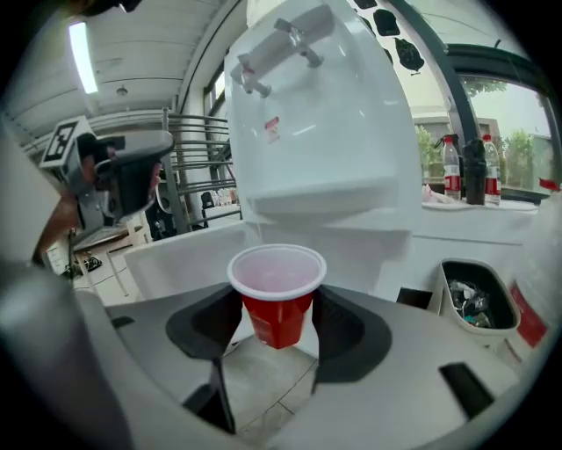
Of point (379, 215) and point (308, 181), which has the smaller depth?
Point (379, 215)
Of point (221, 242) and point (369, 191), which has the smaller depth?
Point (369, 191)
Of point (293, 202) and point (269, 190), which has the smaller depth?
Point (293, 202)
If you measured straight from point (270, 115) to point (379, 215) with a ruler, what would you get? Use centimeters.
Approximately 23.9 cm
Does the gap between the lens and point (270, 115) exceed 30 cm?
No
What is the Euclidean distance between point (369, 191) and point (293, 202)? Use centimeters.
Approximately 10.2 cm
